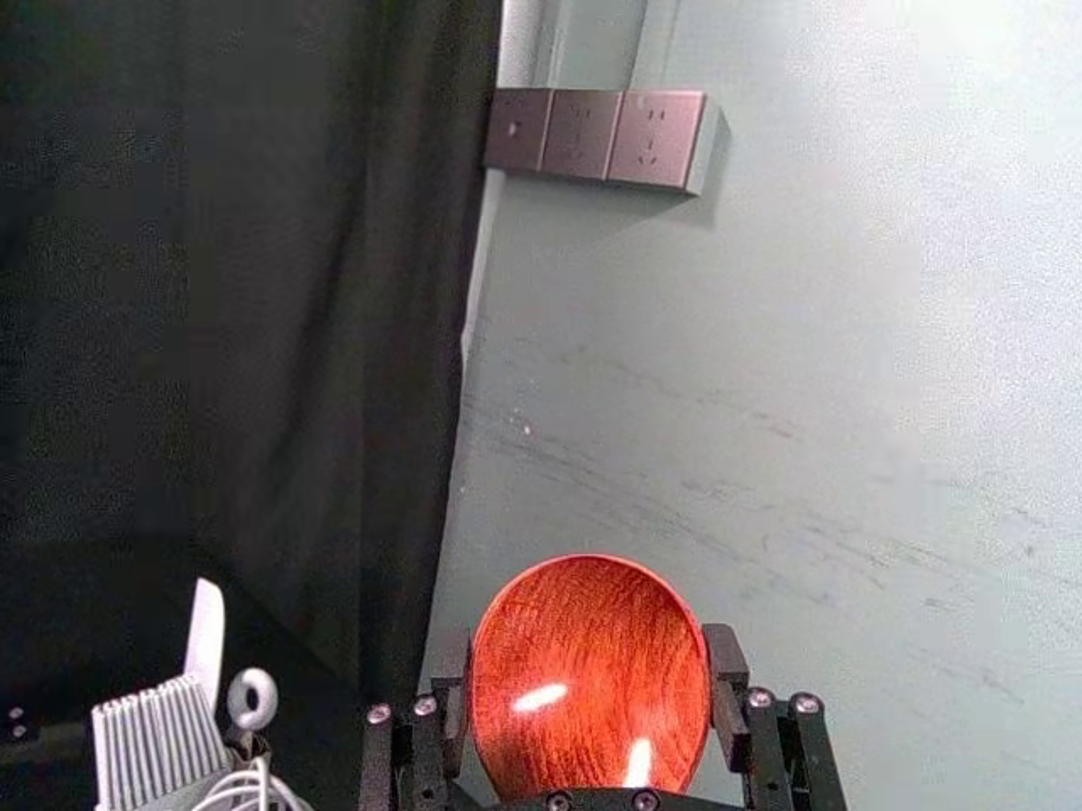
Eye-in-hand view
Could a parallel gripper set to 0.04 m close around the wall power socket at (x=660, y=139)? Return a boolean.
false
